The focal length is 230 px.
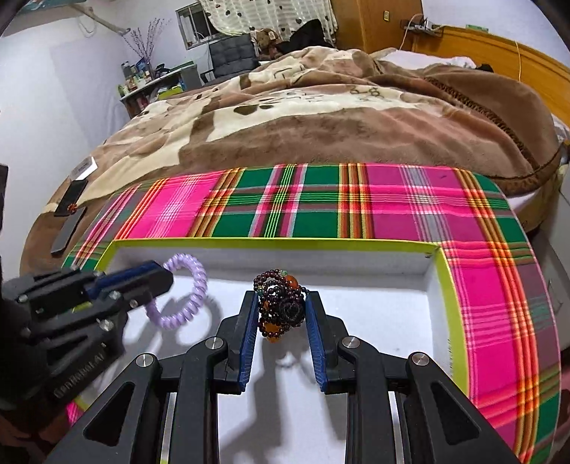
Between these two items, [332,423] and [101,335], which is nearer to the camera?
[101,335]

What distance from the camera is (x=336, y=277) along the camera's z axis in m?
0.154

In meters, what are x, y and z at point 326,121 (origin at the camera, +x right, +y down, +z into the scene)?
(0.095, -0.248, 0.475)

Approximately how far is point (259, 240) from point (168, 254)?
0.284 ft

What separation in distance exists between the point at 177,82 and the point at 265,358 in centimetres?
243.4

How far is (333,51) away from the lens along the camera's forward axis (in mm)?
927

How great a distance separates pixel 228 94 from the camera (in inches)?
30.83

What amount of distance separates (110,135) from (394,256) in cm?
231.3

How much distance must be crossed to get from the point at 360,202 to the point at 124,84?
2.695m

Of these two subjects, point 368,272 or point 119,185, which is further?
point 119,185

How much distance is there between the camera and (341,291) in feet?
0.486

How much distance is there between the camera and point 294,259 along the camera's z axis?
0.153 m

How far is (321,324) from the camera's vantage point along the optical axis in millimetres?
86

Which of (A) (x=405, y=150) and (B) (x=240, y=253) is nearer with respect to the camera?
(B) (x=240, y=253)

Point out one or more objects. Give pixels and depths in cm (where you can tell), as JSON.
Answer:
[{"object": "lilac bracelet", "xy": [191, 289]}, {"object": "box floor", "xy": [376, 315], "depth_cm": 13.2}]

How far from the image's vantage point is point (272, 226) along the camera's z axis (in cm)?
20.3

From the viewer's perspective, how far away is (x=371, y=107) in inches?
19.94

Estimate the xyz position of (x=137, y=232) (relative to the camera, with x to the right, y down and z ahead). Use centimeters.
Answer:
(-17.8, -0.1, 23.9)
